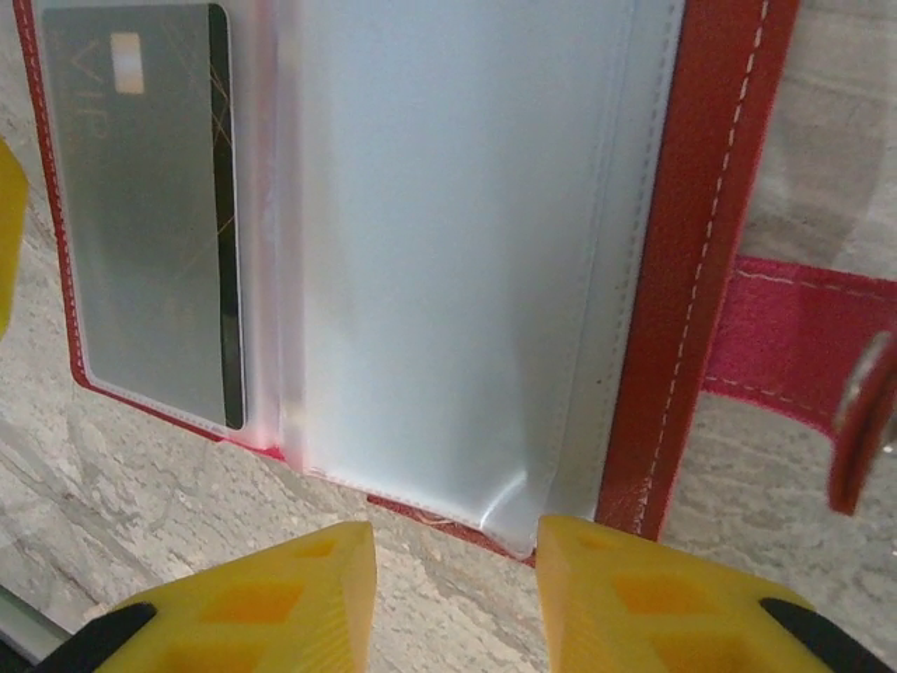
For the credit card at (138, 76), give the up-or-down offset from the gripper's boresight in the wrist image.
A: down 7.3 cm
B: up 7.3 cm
B
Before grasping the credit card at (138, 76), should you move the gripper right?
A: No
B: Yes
A
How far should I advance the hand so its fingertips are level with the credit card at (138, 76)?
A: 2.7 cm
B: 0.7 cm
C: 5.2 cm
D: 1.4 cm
C
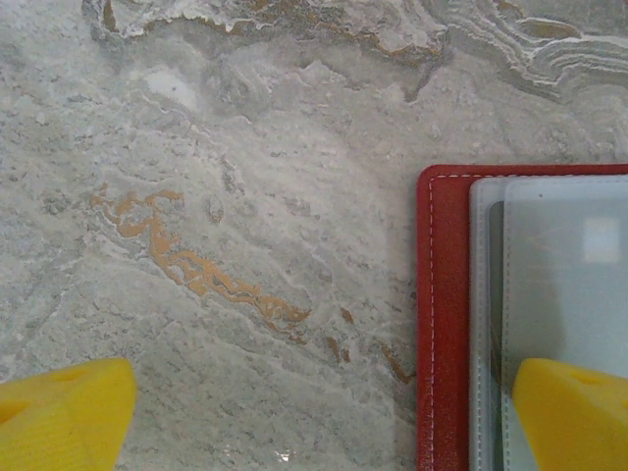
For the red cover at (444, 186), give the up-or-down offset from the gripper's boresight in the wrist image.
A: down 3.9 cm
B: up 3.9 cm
B
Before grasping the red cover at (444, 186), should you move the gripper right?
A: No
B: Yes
B
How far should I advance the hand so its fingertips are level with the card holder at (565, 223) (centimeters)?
2.0 cm
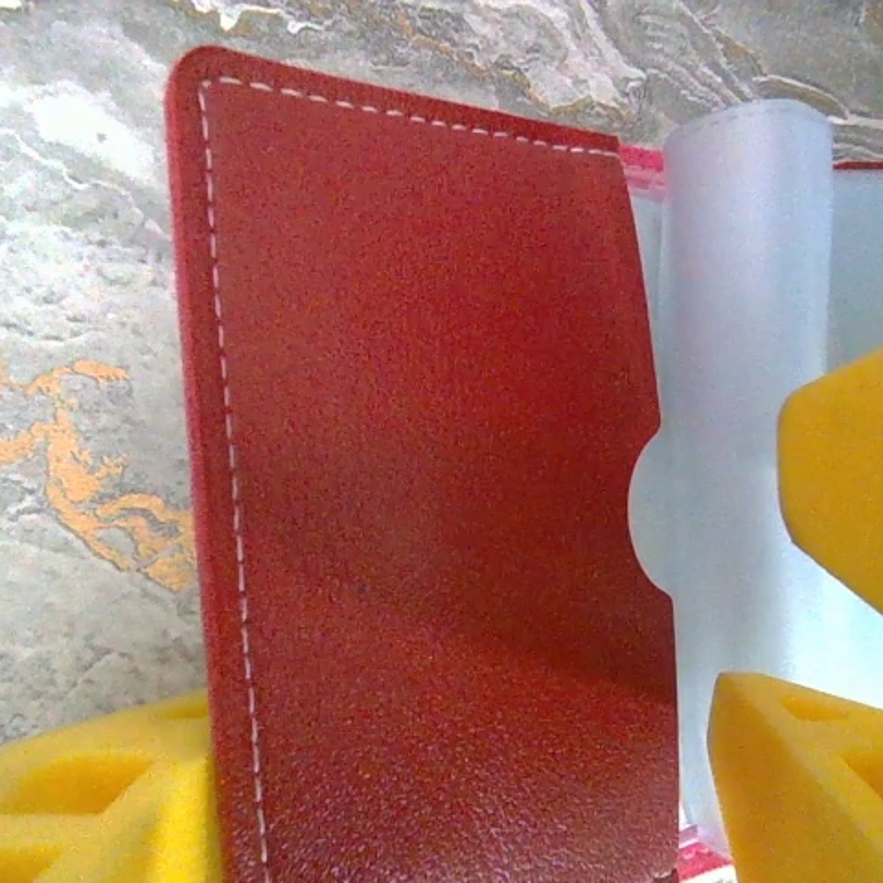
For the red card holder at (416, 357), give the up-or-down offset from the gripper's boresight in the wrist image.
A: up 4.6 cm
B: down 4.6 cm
A
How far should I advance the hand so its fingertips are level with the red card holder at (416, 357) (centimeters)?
0.7 cm
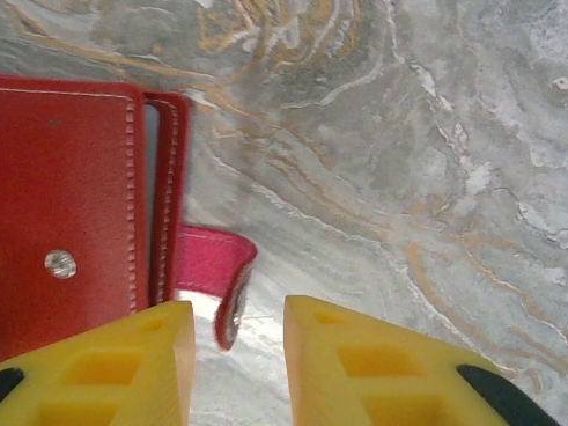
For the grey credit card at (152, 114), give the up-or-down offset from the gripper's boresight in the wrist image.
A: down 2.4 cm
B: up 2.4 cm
B
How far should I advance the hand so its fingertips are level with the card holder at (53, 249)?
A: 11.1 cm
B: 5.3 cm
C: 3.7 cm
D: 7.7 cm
C
